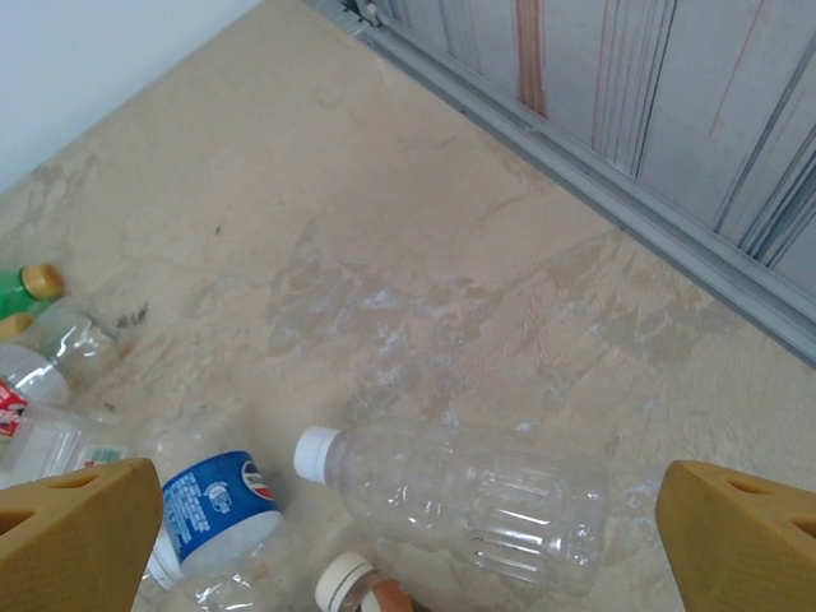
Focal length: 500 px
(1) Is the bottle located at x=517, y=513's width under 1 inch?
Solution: no
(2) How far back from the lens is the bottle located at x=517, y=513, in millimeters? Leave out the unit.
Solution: 226
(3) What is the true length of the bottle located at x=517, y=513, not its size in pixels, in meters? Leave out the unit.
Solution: 0.160
